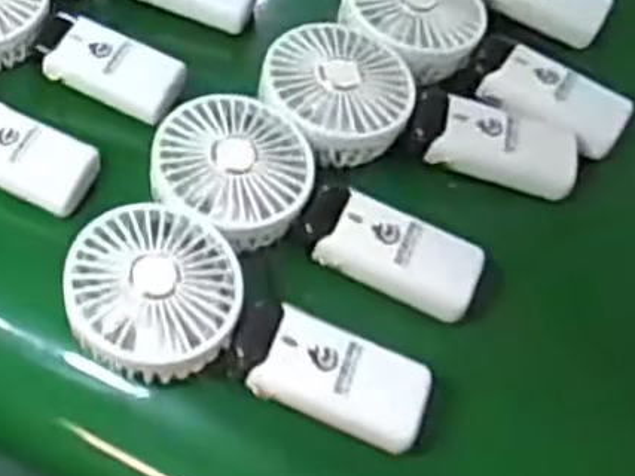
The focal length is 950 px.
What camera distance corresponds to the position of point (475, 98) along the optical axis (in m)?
0.62

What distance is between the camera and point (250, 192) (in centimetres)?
52.3

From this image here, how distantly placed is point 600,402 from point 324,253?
17.2 cm

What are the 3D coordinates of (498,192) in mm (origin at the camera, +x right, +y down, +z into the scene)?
(102, -28, 596)

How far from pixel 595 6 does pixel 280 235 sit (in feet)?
0.93

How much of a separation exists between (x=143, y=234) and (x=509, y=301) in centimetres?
22.4

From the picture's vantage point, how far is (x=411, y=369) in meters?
0.49

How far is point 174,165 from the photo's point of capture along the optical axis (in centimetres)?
52.2

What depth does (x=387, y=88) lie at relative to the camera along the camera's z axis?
0.58 m

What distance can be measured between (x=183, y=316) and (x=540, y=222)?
0.761 ft

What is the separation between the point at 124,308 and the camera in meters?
0.47

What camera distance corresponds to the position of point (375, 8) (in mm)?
618

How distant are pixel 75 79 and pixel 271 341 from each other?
216 millimetres

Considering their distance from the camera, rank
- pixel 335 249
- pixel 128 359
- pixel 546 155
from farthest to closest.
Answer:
pixel 546 155, pixel 335 249, pixel 128 359

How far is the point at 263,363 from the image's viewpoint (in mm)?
477

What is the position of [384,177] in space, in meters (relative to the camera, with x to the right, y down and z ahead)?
(0.038, -0.037, 0.595)

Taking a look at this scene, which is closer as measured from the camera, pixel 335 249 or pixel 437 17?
pixel 335 249

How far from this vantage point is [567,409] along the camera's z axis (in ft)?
1.90

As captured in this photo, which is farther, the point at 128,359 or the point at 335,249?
the point at 335,249

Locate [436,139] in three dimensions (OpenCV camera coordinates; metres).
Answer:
(0.066, -0.059, 0.580)

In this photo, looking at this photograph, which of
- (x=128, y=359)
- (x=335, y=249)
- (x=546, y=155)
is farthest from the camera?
(x=546, y=155)

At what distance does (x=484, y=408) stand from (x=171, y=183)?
0.732ft
